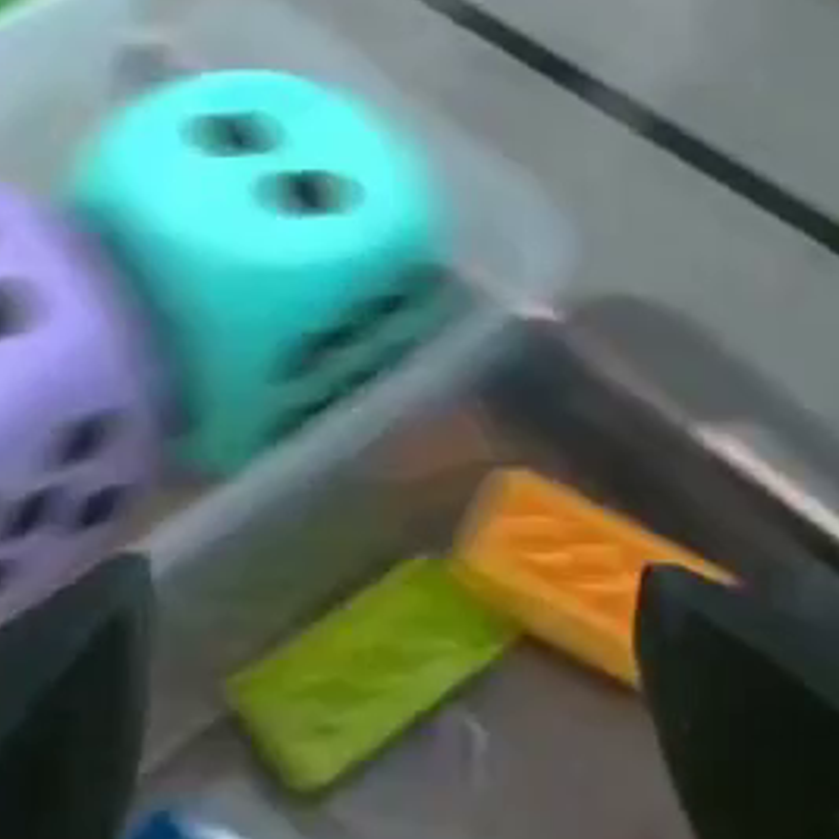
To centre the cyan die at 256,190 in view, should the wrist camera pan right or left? left
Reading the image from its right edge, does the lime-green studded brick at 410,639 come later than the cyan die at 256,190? no
